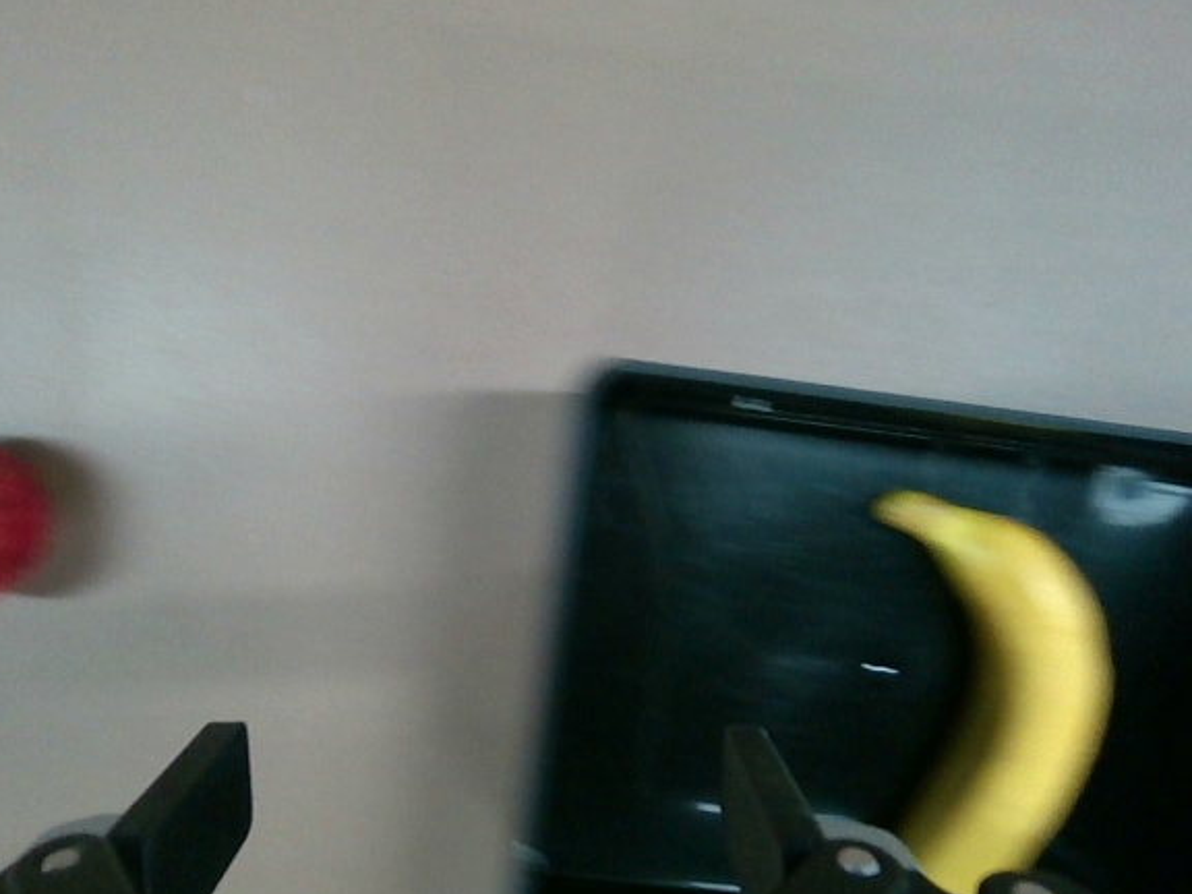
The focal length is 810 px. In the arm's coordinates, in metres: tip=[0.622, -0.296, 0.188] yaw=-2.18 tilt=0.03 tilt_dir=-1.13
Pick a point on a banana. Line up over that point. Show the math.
Banana: at (1010, 777)
Going straight down, the gripper lands at: (506, 582)
Gap right in the image ≈ 0.205 m
Gap up in the image ≈ -0.077 m
Image right, in the arm's axes = (cos(yaw), sin(yaw)) = (cos(-2.18), sin(-2.18)) = (-0.572, -0.820)
Image up, in the arm's axes = (-sin(yaw), cos(yaw)) = (0.820, -0.572)
Move = gap right · image right + gap up · image up = 0.205 · (-0.572, -0.820) + (-0.077) · (0.820, -0.572) = (-0.180, -0.124) m
Goal = tip + move = (0.622, -0.296) + (-0.180, -0.124) = (0.442, -0.420) m
Distance to move = √((-0.180)² + (-0.124)²) = 0.219 m
Already lined up (within 0.02 m)? 0.219 ≥ 0.02, so no
